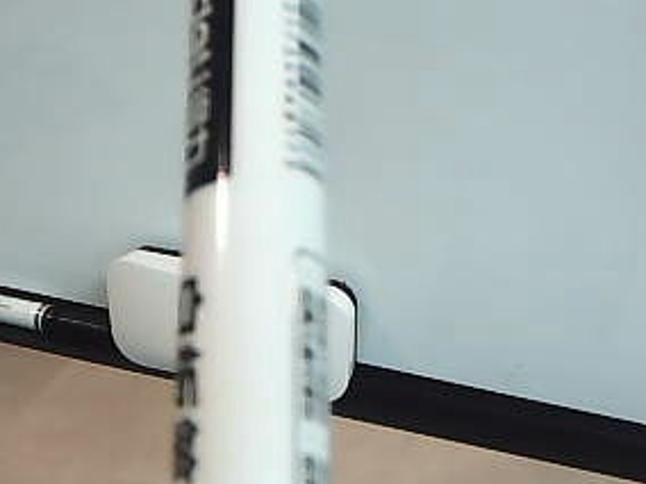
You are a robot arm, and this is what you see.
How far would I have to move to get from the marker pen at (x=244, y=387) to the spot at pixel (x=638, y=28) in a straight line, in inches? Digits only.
13.9
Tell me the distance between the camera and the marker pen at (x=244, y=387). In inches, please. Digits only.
3.8
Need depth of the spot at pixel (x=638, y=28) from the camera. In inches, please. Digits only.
16.1
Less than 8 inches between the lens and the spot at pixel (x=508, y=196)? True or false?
false
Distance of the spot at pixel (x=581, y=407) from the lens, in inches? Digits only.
19.1
